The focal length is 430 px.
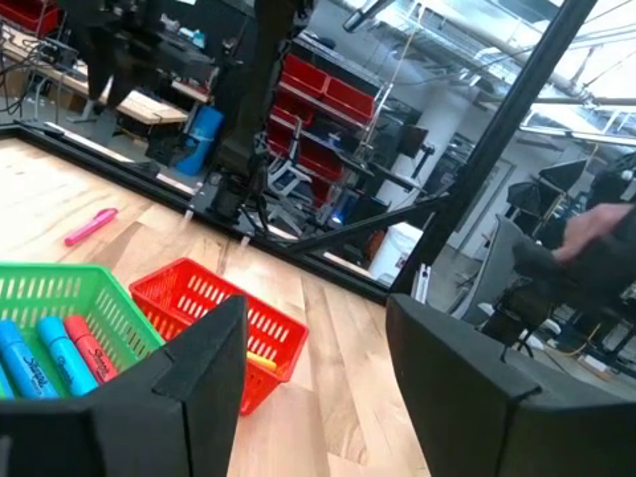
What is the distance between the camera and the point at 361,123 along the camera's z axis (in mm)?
4455

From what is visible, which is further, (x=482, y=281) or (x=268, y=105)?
(x=482, y=281)

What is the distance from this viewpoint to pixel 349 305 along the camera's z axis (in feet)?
2.429

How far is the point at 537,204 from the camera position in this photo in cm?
487.8

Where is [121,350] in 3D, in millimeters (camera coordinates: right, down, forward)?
(-148, 84, 309)

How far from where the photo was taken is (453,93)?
15.059 ft

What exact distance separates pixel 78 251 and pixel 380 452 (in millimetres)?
382

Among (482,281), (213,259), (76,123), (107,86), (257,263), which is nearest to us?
(107,86)

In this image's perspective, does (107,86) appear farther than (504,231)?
No

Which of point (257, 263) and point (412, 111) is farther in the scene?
point (412, 111)

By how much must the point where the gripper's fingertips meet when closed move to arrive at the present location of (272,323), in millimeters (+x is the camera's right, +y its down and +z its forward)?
(-49, 68, 331)

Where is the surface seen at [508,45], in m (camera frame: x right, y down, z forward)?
(1.855, -1.895, 4.374)

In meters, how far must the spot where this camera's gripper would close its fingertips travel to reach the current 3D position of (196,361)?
0.046

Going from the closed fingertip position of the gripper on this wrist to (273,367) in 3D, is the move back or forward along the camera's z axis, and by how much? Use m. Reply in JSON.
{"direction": "forward", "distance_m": 0.317}

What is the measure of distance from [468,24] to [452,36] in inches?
6.88

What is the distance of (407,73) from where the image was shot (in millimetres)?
4575

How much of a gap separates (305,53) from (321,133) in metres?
0.848

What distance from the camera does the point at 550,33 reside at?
0.716 meters

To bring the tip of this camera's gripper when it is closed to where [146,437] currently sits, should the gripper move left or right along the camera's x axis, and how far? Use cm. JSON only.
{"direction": "left", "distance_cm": 1.9}

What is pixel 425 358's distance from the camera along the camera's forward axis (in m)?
0.086

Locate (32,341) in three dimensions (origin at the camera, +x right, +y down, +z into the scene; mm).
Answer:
(-216, 78, 304)

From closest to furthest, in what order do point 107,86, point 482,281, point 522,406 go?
point 522,406 < point 107,86 < point 482,281

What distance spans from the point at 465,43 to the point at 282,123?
202.4 centimetres

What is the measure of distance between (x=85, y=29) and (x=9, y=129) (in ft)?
1.216

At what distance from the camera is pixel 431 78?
4571mm

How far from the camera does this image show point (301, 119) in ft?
14.505

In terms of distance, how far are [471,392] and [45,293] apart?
337 millimetres
